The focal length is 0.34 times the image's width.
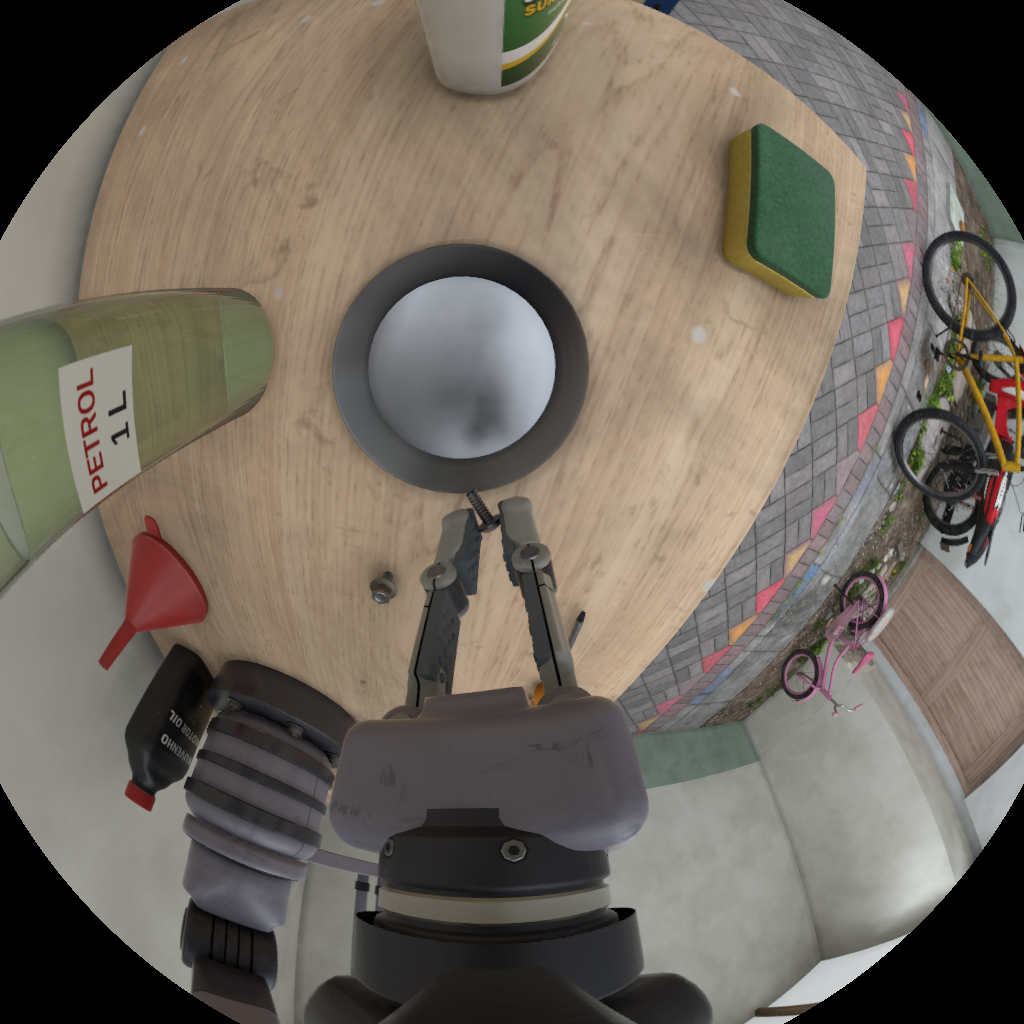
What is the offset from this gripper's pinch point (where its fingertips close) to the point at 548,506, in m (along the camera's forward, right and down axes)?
(0.079, 0.030, -0.015)

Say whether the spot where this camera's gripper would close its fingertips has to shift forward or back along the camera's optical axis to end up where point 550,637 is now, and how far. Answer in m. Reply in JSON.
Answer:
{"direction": "back", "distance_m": 0.053}

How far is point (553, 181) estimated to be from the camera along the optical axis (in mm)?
116

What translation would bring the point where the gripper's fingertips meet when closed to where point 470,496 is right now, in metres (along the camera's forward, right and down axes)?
(0.007, -0.008, -0.017)

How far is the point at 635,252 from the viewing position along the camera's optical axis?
13.6 centimetres

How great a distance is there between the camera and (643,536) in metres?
0.223

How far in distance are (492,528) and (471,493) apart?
0.052ft

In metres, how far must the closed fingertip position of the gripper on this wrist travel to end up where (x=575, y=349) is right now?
0.098

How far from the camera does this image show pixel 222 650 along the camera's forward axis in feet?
0.932

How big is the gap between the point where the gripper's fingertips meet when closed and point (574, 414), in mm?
78

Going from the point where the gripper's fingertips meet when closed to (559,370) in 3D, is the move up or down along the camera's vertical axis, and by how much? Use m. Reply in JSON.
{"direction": "up", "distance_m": 0.082}

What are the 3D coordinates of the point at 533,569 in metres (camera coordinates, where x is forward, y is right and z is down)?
(0.099, 0.006, 0.016)

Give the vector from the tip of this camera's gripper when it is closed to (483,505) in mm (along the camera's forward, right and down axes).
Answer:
(9, -3, -14)

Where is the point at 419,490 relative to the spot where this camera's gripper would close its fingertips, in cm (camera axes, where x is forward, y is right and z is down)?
(7.0, -4.6, -2.4)

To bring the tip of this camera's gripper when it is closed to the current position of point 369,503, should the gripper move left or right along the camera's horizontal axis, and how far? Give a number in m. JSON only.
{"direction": "left", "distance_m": 0.079}

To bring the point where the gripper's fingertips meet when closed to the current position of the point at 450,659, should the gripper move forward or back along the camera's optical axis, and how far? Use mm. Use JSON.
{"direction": "back", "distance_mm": 41}

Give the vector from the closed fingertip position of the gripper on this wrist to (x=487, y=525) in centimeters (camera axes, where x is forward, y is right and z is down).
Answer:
(0.7, -0.1, -0.6)

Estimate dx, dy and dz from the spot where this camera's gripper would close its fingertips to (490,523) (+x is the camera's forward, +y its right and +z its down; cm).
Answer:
(0.8, 0.0, -0.7)
